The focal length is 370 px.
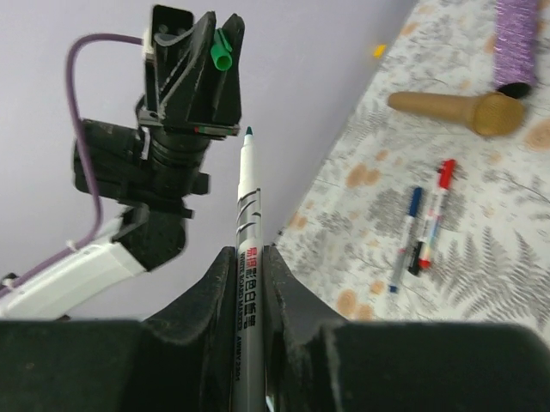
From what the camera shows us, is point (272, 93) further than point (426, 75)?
Yes

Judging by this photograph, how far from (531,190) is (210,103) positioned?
32.6 cm

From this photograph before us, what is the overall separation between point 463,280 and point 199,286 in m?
0.37

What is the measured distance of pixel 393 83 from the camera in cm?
66.5

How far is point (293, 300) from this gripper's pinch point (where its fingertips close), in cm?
5.9

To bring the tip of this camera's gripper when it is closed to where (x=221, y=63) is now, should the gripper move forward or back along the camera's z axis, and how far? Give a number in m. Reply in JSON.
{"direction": "forward", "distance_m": 0.093}

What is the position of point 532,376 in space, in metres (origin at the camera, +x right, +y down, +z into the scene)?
(0.022, 0.014, 0.032)

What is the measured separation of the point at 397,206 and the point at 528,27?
0.828 ft

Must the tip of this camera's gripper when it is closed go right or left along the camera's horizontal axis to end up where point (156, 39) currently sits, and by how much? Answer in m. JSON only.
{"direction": "left", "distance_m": 0.089}

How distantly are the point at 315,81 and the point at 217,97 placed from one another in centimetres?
56.5

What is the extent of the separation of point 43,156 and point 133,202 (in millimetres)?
391

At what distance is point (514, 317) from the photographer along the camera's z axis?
343 mm

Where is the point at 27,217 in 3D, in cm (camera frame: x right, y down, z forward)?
(-45.5, 2.1, 65.2)

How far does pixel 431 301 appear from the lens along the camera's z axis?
41.7cm

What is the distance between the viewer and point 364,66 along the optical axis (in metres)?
0.82

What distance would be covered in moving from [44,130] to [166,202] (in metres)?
0.41

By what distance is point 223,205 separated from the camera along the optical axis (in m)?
0.79

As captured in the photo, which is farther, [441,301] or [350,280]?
[350,280]

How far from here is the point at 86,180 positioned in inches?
13.81

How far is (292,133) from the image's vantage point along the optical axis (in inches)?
31.60

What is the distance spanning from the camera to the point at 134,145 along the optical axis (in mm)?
351

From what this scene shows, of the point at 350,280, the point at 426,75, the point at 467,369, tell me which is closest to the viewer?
the point at 467,369

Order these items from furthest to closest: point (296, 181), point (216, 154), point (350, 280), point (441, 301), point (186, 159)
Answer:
point (296, 181) > point (216, 154) > point (350, 280) > point (441, 301) > point (186, 159)

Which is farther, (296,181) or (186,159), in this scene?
(296,181)

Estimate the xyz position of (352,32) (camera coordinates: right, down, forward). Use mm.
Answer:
(161, -363, 787)

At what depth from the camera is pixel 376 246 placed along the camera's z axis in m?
0.52

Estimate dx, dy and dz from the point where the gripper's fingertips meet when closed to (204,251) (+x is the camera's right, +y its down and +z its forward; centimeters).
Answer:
(-14.4, 8.1, 65.6)
